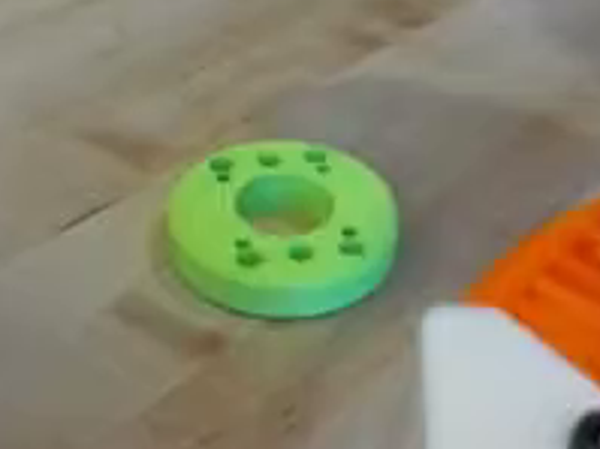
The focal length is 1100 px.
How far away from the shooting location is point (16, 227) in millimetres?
436

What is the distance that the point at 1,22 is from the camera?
0.556 metres

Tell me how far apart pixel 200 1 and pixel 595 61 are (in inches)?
8.32

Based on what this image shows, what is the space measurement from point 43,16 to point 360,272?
0.831 feet

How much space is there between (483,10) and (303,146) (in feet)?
0.650

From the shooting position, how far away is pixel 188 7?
0.580 metres

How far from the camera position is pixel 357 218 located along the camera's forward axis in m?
0.420

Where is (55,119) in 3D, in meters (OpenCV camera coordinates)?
(-0.108, -0.047, 0.494)

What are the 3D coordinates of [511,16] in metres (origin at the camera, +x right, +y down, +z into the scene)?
(0.117, -0.115, 0.596)

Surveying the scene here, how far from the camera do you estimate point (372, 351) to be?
0.394m

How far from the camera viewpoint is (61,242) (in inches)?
16.93

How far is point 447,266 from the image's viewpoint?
1.415 ft

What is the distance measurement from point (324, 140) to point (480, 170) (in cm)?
7.2

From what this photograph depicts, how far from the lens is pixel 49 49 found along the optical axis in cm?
53.9

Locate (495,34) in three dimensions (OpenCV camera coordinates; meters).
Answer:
(0.105, -0.102, 0.580)

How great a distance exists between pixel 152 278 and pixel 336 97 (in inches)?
5.92

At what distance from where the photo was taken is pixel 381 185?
43.8 cm
